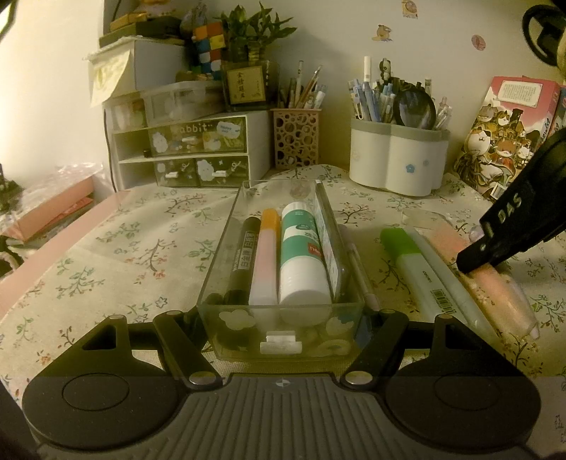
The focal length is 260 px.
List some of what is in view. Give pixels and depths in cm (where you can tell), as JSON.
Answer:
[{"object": "pink pen", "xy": [496, 294]}, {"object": "black marker", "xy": [240, 259], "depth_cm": 16.6}, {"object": "clear drawer", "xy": [283, 339]}, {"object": "pale pen", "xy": [449, 276], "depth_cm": 16.0}, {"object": "orange-capped pen", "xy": [265, 259], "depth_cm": 16.4}, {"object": "green-capped highlighter", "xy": [417, 269], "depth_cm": 16.7}]

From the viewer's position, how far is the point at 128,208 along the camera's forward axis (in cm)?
29.9

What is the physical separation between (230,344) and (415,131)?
0.288 meters

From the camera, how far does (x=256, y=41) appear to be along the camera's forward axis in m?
0.312

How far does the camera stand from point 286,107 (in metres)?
0.377

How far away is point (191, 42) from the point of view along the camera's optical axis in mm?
312

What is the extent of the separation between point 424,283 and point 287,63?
0.390 metres

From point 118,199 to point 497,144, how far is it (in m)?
0.571

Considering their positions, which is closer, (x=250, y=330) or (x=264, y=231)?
(x=250, y=330)

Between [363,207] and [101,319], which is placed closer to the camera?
[101,319]

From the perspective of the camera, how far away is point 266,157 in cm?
37.6

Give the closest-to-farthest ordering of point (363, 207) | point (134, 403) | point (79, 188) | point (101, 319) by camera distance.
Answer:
point (134, 403), point (101, 319), point (363, 207), point (79, 188)

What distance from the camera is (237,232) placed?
19.1 centimetres

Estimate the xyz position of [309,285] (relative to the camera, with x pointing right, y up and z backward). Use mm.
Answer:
(14, -24, -132)

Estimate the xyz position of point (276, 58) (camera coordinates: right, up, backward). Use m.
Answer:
(-0.009, 0.298, -0.363)

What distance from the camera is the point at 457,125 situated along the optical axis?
358 mm

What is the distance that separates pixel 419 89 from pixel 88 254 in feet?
1.400

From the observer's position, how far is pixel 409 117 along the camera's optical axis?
0.277 metres
